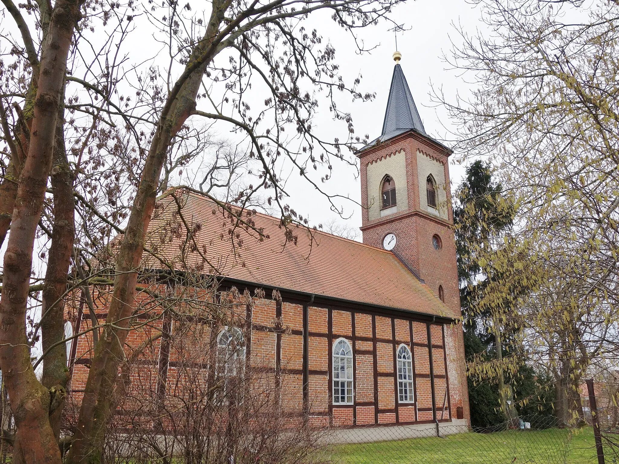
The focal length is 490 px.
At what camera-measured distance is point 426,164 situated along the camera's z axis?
2158cm

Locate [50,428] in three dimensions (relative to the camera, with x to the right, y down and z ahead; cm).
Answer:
(-195, 148, 367)

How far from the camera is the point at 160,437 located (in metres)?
4.55

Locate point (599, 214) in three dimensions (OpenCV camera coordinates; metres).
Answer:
(2.74, -0.16, 4.61)

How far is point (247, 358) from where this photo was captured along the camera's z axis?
527 cm

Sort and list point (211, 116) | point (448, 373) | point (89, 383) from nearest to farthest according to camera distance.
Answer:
point (89, 383), point (211, 116), point (448, 373)

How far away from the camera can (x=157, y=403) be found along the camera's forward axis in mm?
4312

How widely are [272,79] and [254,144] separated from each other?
95 cm

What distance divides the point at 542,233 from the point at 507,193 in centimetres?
65

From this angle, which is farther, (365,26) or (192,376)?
(365,26)

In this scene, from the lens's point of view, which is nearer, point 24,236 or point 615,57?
point 24,236

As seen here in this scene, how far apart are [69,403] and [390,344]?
1153cm

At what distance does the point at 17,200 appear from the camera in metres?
3.59

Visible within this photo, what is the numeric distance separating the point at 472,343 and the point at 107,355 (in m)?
18.7

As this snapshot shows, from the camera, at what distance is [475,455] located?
1079cm

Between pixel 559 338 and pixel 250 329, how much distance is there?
11.6 ft

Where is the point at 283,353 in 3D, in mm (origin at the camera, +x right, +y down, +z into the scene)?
(-665, 3053, 12258)

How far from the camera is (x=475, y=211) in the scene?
5.62m

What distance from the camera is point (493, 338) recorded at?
23188mm

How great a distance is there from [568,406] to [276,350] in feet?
29.1

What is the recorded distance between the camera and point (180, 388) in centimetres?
453

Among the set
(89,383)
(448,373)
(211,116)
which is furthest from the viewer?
(448,373)

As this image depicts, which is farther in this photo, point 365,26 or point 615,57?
point 365,26
